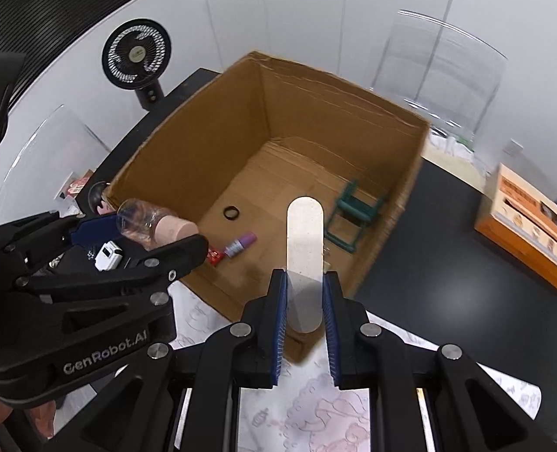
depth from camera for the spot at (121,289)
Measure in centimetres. Close to 9.6cm.
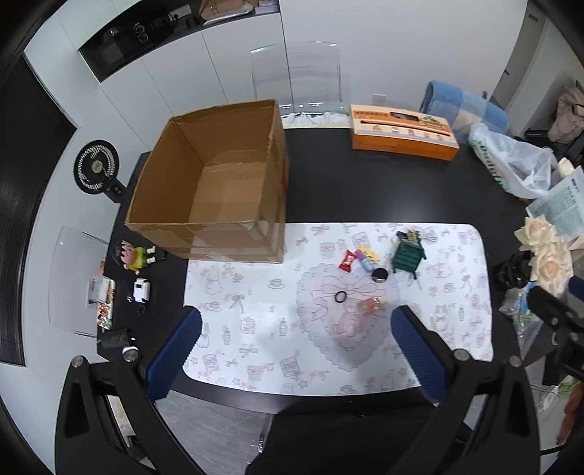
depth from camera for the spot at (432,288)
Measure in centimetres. Close to 45.9cm.
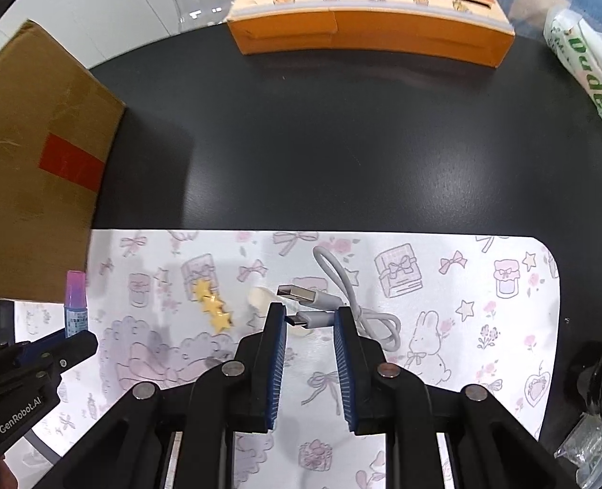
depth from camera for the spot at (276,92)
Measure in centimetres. Close to 30.4cm.
